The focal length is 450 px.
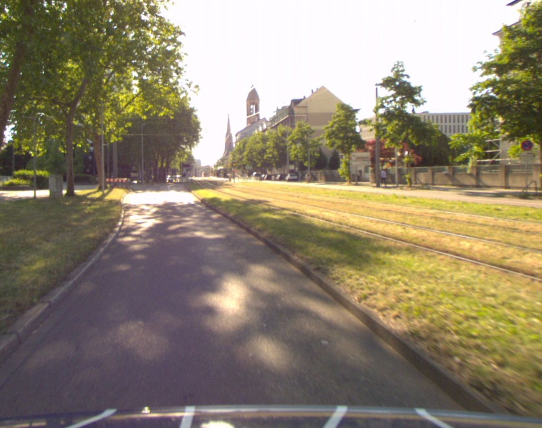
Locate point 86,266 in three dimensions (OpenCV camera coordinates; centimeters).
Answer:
(-328, 94, 752)

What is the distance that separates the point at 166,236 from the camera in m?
12.3

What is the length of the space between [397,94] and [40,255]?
36.5 m

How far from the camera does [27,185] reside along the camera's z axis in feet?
115

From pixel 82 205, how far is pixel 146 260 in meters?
14.5

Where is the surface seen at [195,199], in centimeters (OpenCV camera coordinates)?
(-493, -91, 2754)

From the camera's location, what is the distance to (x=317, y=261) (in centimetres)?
779

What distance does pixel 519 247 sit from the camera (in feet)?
30.7

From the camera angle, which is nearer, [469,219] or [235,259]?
[235,259]

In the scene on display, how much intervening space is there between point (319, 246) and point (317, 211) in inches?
294

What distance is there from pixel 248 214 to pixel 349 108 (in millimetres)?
45063

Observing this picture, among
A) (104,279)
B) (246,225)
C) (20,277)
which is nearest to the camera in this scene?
(20,277)

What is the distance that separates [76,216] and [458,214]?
13.3 meters

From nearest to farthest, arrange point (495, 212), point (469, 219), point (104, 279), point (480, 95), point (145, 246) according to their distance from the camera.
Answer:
point (104, 279)
point (145, 246)
point (469, 219)
point (495, 212)
point (480, 95)

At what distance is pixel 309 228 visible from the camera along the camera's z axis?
38.2 feet

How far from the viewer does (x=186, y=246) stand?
10.5m

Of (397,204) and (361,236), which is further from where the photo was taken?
(397,204)

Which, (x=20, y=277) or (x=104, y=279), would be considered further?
(x=104, y=279)

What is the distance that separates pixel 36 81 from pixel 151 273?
9.51 m

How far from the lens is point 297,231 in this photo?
36.8 feet

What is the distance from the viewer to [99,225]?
13123 mm

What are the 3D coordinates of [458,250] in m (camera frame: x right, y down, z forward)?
(3.19, 0.62, 8.79)

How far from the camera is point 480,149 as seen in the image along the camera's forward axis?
46.9 meters
